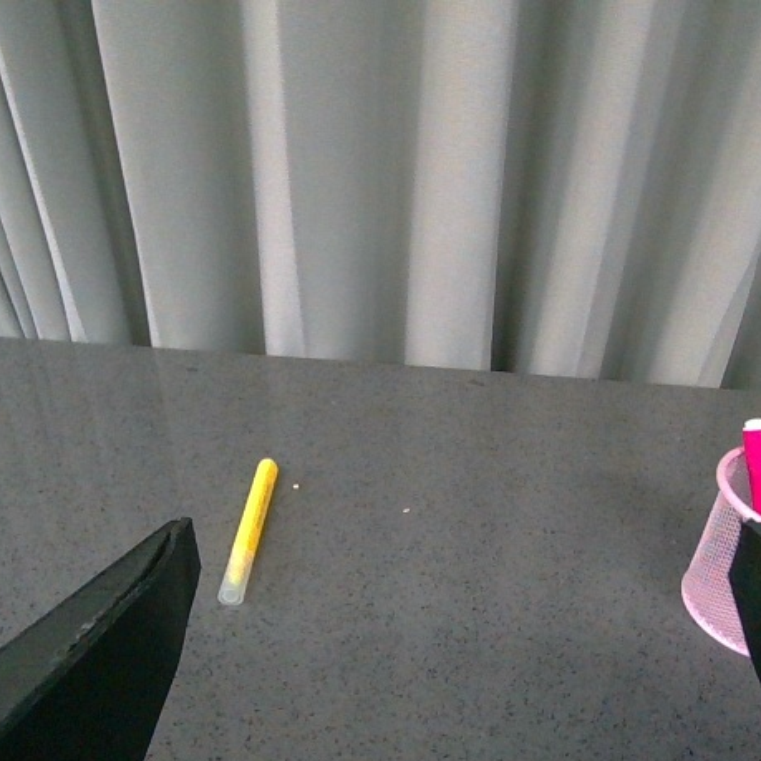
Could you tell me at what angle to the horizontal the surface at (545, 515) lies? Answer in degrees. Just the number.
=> 0
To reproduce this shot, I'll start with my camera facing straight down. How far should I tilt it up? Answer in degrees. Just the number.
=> 61
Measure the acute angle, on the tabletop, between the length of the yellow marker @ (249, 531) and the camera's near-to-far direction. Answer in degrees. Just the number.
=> 2
